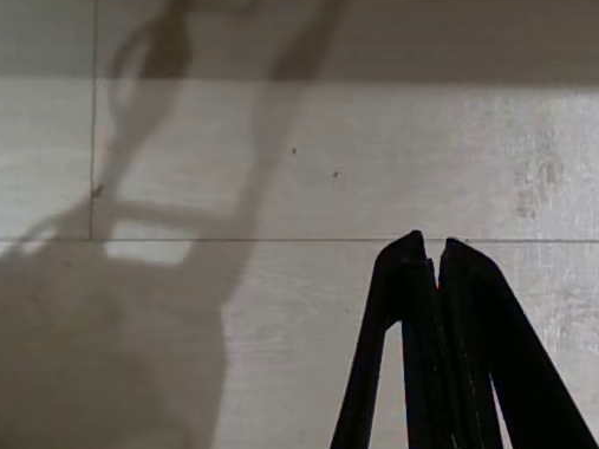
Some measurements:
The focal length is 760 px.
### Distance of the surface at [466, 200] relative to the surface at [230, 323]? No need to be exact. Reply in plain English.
Around 20 centimeters.

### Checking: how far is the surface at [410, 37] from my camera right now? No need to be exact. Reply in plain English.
61 centimeters.

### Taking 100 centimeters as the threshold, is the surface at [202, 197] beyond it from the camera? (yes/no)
no

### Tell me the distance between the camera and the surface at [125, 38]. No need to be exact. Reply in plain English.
The depth is 62 centimeters.

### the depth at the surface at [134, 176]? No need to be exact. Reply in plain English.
Approximately 61 centimeters.

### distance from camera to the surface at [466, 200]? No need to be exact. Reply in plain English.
Looks like 59 centimeters.

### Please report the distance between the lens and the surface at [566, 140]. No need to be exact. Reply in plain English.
Depth: 59 centimeters.

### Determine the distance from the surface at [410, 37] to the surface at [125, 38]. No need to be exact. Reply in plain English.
Close to 22 centimeters.

